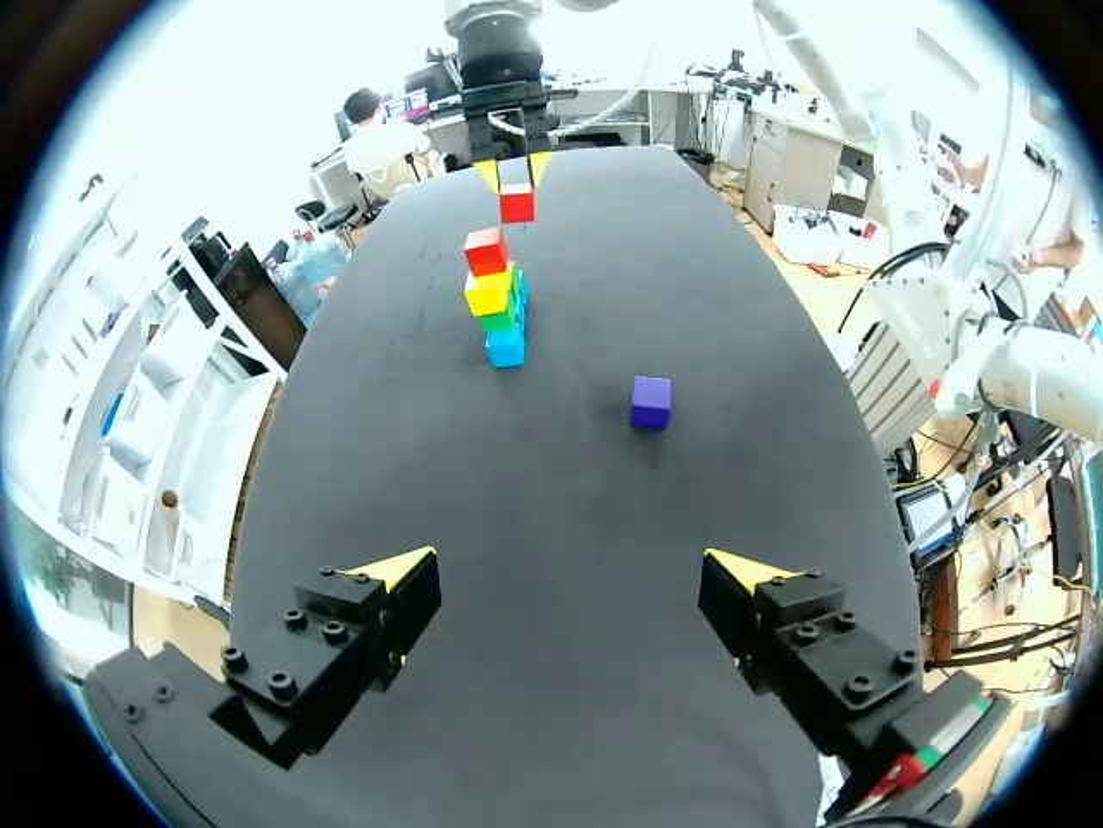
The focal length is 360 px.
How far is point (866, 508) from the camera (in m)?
0.230
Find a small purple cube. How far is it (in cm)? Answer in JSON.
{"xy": [652, 392], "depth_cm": 28.0}
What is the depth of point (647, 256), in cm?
42.4
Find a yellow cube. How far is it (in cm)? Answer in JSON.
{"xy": [488, 292], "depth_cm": 28.3}
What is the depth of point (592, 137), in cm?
222.9
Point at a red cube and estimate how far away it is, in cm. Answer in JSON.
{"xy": [485, 249], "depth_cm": 26.6}
